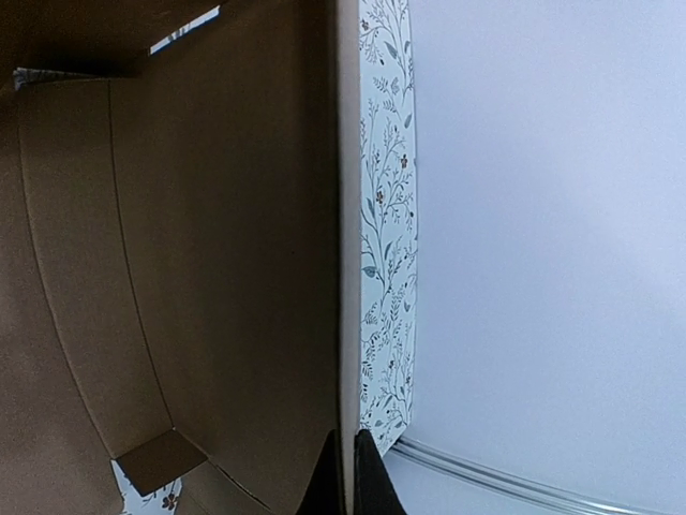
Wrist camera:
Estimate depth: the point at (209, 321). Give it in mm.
around 165mm
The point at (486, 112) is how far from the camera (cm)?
around 42.4cm
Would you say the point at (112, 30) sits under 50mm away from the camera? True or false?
false
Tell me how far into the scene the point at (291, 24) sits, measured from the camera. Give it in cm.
around 10.3cm
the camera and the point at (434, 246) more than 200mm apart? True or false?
true
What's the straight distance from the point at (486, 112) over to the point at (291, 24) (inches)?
around 15.5in
